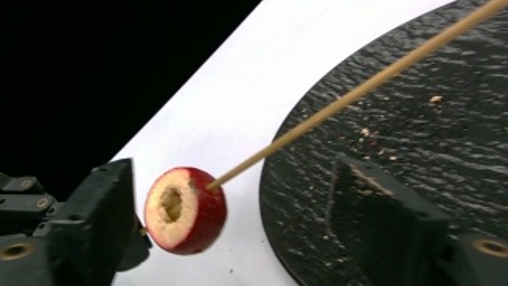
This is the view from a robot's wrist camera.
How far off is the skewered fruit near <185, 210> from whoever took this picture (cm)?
11.6 cm
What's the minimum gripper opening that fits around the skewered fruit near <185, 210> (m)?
0.030 m
